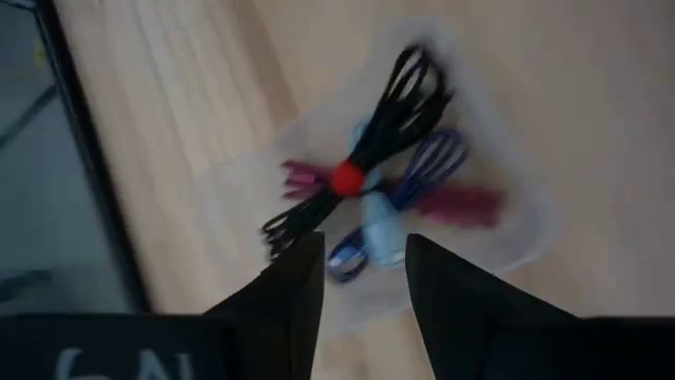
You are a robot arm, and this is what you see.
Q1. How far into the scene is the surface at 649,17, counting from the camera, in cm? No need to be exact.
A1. Somewhere near 19 cm.

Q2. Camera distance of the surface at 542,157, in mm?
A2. Looks like 217 mm.

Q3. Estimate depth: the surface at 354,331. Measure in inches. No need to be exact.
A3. Estimated at 11 in.

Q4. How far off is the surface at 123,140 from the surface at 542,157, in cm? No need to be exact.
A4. The distance is about 41 cm.

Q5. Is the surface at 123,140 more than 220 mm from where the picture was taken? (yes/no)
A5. Yes.

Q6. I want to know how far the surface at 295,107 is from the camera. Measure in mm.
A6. Roughly 285 mm from the viewpoint.

